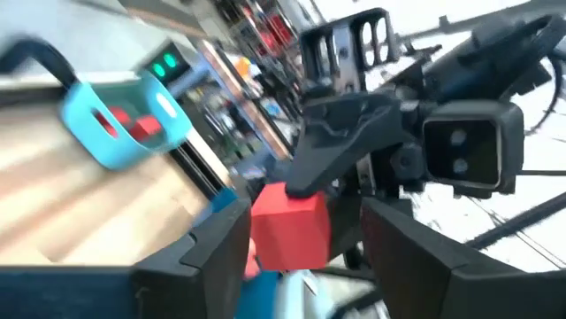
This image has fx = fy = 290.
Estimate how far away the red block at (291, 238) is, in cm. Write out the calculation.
Actual size ≈ 3.4 cm
Opposite edges: (289, 199), (293, 270)
Size in pixels = √((293 − 289)² + (270 − 199)²) = 71 px
Depth = focal length × actual size ÷ size in pixels = 290 × 3.4 ÷ 71 = 13.9 cm
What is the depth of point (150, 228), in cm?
44.2
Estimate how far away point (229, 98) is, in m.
1.617
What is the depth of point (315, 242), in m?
0.132
